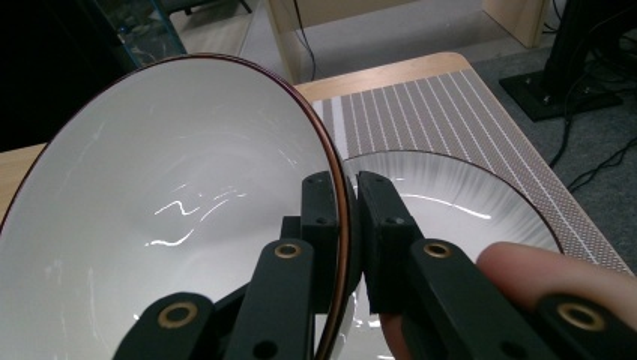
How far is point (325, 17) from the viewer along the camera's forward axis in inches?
54.47

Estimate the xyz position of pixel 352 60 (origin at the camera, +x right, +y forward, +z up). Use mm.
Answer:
(198, 1876, 685)

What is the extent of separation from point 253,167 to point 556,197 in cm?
21.7

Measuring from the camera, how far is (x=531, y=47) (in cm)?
155.4

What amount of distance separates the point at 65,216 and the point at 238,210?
8.4 centimetres

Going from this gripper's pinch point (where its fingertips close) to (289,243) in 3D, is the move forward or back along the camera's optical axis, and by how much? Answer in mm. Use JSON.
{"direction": "back", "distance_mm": 40}

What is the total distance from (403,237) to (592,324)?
35 mm

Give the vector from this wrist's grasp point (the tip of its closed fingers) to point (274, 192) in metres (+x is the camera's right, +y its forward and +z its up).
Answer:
(-0.031, 0.054, 0.000)

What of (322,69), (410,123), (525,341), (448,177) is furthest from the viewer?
(322,69)

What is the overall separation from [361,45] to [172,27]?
109.1cm

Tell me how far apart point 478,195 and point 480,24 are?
1.980m

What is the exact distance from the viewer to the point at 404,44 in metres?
1.864

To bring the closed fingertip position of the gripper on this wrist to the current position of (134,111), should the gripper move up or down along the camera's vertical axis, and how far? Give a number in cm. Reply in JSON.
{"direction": "up", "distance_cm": 4.1}

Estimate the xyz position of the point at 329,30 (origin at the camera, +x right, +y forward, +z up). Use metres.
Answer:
(0.083, 2.249, 1.030)

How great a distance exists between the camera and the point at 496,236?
213 millimetres

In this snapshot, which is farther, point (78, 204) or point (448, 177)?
point (448, 177)

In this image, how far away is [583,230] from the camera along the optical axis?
0.699 ft

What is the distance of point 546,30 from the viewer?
5.146 ft

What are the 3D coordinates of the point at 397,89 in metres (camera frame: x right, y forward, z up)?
(0.092, 0.379, 0.105)

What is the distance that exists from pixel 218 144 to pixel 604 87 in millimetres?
1577

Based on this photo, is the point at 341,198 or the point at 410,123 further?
the point at 410,123

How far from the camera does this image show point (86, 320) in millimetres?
142

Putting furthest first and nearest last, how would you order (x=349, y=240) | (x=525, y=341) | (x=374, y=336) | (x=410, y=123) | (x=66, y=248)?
1. (x=410, y=123)
2. (x=374, y=336)
3. (x=66, y=248)
4. (x=349, y=240)
5. (x=525, y=341)

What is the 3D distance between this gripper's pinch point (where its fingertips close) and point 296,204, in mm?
52

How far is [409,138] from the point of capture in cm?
31.5

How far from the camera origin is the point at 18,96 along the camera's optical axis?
3.550ft

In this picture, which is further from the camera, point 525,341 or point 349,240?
point 349,240
